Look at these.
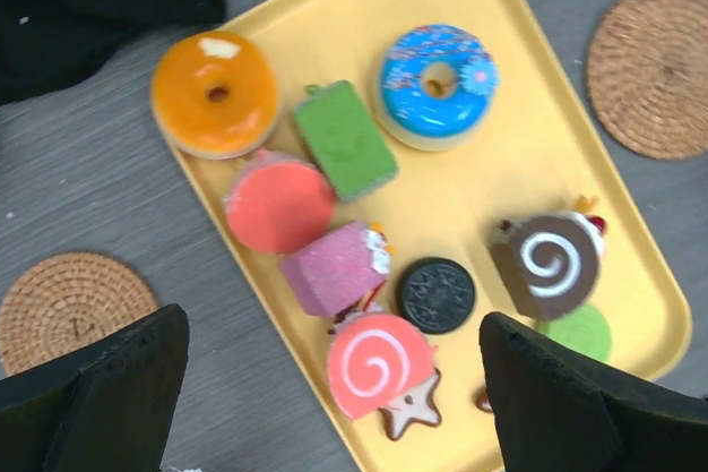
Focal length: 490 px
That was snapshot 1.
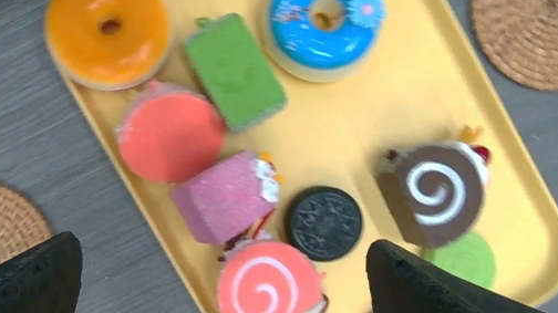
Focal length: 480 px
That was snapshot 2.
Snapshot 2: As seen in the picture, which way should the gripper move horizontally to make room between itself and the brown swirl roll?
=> Left
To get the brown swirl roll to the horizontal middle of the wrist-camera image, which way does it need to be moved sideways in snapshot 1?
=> Left
